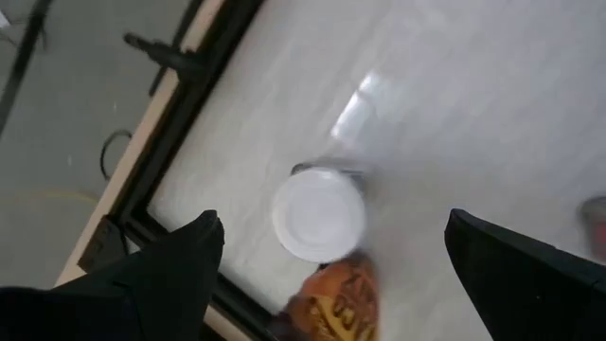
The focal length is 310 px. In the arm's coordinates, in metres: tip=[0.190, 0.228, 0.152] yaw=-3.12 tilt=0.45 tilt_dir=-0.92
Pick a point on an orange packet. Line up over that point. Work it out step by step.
Orange packet: pixel (330, 303)
Spot straight below the gripper: (349, 215)
Gap right in the image ≈ -0.015 m
Gap up in the image ≈ -0.056 m
Image right, in the arm's axes = (cos(yaw), sin(yaw)) = (cos(-3.12), sin(-3.12)) = (-1.000, -0.022)
Image up, in the arm's axes = (-sin(yaw), cos(yaw)) = (0.022, -1.000)
Move = gap right × image right + gap up × image up = -0.015 × (-1.000, -0.022) + (-0.056) × (0.022, -1.000) = (0.014, 0.056) m
New position = tip + move = (0.190, 0.228) + (0.014, 0.056) = (0.204, 0.284) m
Distance to move = √(0.014² + 0.056²) = 0.058 m
Already lined up (within 0.02 m)? 0.058 ≥ 0.02, so no
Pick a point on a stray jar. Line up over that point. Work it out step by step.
Stray jar: pixel (318, 213)
Spot straight below the gripper: (349, 215)
Gap right in the image ≈ -0.014 m
Gap up in the image ≈ 0.000 m
Image right, in the arm's axes = (cos(yaw), sin(yaw)) = (cos(-3.12), sin(-3.12)) = (-1.000, -0.022)
Image up, in the arm's axes = (-sin(yaw), cos(yaw)) = (0.022, -1.000)
Move = gap right × image right + gap up × image up = -0.014 × (-1.000, -0.022) + 0.000 × (0.022, -1.000) = (0.014, 0.000) m
New position = tip + move = (0.190, 0.228) + (0.014, 0.000) = (0.204, 0.228) m
Distance to move = √(0.014² + 0.000²) = 0.014 m
Already lined up (within 0.02 m)? 0.014 < 0.02, so yes
